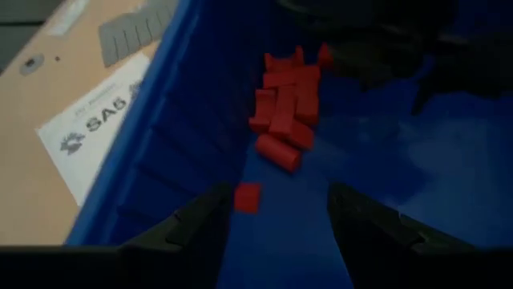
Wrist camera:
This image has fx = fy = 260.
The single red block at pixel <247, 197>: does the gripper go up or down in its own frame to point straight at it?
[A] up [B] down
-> B
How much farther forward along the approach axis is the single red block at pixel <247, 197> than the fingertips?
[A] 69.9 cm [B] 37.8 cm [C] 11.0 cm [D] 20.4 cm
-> D
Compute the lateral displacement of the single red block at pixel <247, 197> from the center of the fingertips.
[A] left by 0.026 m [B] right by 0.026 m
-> A
